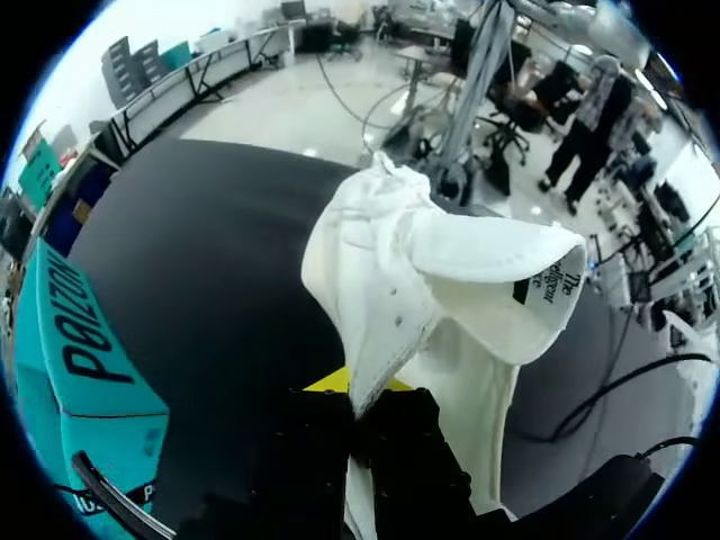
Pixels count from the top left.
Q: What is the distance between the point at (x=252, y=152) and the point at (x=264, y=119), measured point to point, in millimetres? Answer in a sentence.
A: The vector from the point at (x=252, y=152) to the point at (x=264, y=119) has a length of 1884 mm.
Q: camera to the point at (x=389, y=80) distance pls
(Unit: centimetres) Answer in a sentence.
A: The point at (x=389, y=80) lies at roughly 213.1 cm from the camera.
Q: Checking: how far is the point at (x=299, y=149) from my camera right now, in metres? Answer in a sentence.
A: Seen from the camera, the point at (x=299, y=149) lies at a depth of 1.477 m.
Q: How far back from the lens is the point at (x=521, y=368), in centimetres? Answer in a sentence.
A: The point at (x=521, y=368) appears at a camera distance of 21.9 cm.
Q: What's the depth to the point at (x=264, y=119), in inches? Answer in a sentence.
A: The point at (x=264, y=119) appears at a camera distance of 65.1 in.
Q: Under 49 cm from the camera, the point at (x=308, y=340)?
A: yes
